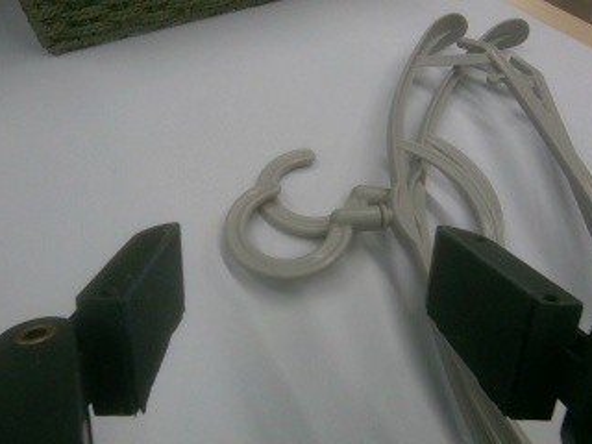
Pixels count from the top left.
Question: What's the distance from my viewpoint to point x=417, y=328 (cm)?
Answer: 19cm

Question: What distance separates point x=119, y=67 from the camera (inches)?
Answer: 11in

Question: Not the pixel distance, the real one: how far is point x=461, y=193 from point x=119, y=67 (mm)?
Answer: 255mm

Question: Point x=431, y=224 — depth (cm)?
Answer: 23cm

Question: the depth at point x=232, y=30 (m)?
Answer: 0.34m

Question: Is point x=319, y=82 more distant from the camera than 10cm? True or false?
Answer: true

